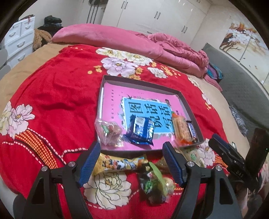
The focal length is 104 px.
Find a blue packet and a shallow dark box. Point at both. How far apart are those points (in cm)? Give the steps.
Blue packet: at (141, 131), depth: about 22.0 cm
Shallow dark box: at (189, 114), depth: about 33.6 cm
Gap across the image: about 19.2 cm
Depth gap = 33.6 - 22.0 = 11.6 cm
Distance = sqrt(gap across the image^2 + depth gap^2) = sqrt(19.2^2 + 11.6^2) = 22.4 cm
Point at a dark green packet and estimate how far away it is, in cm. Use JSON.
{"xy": [153, 182], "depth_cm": 16.0}
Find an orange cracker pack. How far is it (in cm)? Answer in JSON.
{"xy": [182, 129], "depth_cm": 26.5}
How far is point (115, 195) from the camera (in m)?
0.14
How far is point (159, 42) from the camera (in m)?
0.74
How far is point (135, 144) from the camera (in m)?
0.22
